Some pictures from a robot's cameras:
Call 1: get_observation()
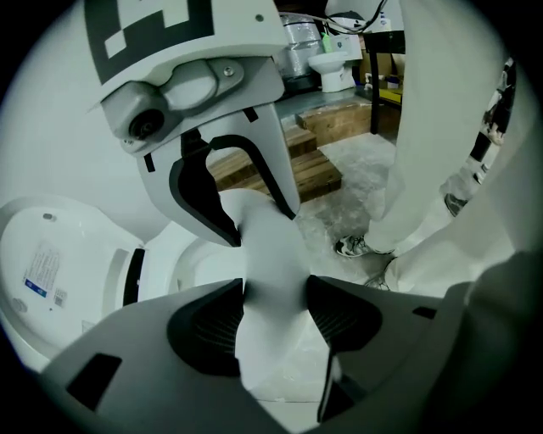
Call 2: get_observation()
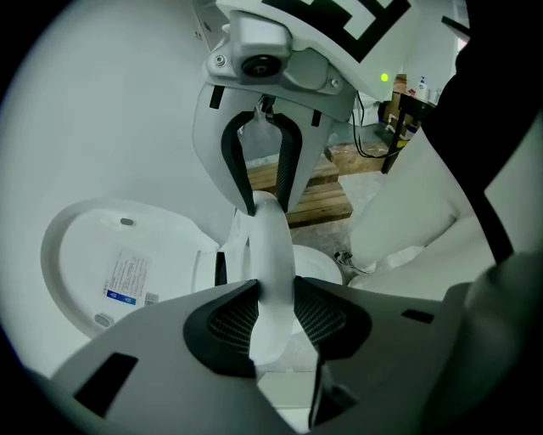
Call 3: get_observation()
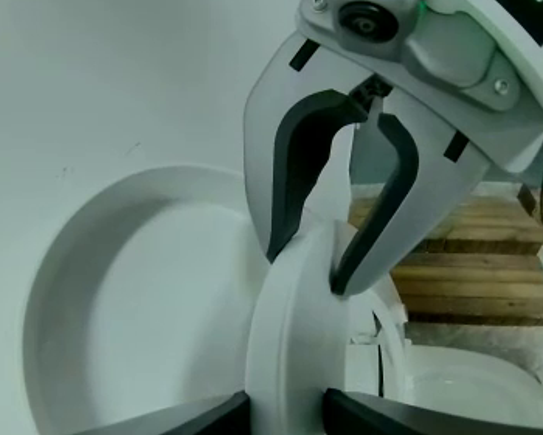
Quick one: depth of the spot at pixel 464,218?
39.1 inches
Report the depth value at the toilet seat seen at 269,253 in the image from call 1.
3.6 inches
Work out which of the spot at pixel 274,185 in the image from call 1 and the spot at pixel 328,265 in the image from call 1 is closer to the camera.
the spot at pixel 274,185 in the image from call 1
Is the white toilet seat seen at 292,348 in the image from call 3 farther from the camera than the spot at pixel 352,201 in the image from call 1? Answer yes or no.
no
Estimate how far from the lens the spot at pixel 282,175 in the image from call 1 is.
3.4 inches
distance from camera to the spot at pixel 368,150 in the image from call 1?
33.0 inches
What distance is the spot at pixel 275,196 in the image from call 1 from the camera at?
3.9 inches
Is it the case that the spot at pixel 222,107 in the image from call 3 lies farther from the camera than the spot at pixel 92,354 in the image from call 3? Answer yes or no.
yes
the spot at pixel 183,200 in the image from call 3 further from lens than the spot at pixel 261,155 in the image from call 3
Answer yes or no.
yes
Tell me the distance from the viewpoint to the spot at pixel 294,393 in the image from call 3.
3.0 inches
